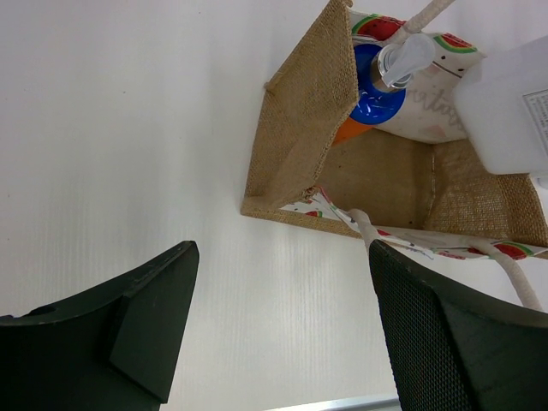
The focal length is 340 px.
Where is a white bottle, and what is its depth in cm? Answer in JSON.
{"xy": [501, 96], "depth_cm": 20.7}
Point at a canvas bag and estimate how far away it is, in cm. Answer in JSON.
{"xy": [409, 184], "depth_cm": 38.9}
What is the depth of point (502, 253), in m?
0.235
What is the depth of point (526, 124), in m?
0.208
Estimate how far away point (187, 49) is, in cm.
33.0
